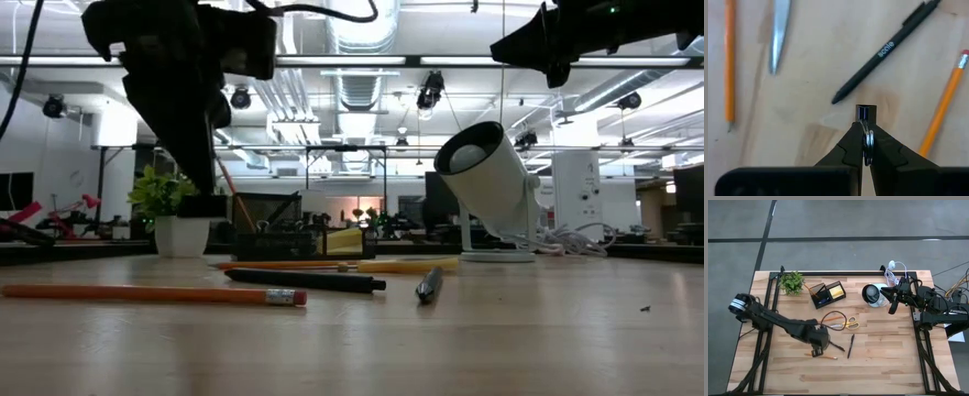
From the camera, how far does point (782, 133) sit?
0.587 feet

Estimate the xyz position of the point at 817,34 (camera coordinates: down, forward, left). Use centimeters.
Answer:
(-6.3, 17.5, 2.0)

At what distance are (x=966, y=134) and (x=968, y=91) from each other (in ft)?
0.14

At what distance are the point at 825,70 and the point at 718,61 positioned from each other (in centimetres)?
10.6

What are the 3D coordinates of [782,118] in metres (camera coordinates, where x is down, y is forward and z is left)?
(0.020, 0.178, 0.055)

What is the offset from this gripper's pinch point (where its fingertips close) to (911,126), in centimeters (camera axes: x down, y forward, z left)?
(0.8, 6.6, -5.8)

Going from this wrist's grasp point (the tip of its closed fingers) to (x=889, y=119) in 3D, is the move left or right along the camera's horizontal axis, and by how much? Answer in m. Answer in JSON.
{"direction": "right", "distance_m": 0.035}

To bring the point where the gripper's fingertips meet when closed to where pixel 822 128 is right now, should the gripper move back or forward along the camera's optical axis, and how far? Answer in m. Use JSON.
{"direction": "forward", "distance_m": 0.069}

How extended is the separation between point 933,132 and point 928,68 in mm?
64

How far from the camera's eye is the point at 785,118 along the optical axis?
0.585 feet

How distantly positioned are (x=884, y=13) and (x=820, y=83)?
0.307ft

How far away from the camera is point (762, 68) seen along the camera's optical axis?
17.8 centimetres

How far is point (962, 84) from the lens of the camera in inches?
6.75

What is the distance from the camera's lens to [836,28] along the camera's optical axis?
0.17 m

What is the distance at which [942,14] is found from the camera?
17.0cm

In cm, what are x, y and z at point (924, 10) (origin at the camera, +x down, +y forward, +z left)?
(-8.5, 16.6, -8.3)

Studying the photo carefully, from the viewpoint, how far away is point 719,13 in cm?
17.9

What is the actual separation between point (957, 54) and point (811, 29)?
148 mm

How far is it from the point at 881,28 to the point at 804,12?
0.253 feet

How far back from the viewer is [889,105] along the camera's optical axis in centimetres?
17.5

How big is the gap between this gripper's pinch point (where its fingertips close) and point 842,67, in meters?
0.09

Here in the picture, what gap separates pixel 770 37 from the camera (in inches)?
6.96
